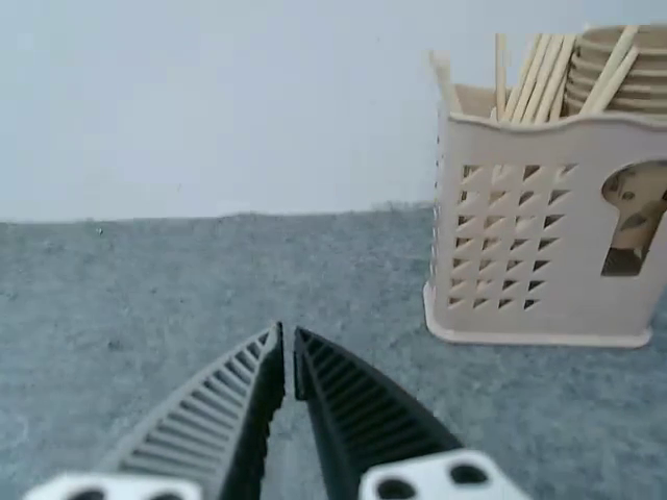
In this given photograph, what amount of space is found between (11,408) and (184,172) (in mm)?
265

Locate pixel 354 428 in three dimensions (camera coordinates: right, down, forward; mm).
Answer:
(4, 33, 88)

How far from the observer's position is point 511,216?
0.870 feet

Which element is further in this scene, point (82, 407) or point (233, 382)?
point (82, 407)

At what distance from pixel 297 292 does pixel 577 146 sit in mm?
208

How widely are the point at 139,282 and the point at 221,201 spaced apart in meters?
0.14

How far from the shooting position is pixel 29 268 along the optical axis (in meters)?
0.41

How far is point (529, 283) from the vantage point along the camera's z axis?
0.29 meters

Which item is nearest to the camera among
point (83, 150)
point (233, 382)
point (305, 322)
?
point (233, 382)

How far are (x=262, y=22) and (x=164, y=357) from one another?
291 millimetres

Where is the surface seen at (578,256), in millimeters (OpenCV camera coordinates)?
(144, 2, 276)

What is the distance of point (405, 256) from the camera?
389 millimetres

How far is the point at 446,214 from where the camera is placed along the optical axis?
272 millimetres

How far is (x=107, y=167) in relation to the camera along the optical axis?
18.69 inches

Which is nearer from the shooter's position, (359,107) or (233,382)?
(233,382)

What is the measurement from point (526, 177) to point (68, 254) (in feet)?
1.26

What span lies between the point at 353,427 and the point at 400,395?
12mm

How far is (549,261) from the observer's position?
0.922 ft

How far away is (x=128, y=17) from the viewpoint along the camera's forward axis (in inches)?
16.17

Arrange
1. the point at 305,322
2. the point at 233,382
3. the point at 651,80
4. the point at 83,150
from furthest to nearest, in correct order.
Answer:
1. the point at 83,150
2. the point at 305,322
3. the point at 651,80
4. the point at 233,382

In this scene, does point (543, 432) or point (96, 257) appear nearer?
point (543, 432)

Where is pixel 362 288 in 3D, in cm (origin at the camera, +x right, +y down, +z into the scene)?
(2.2, 2.6, 35.7)

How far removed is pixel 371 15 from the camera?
0.40m
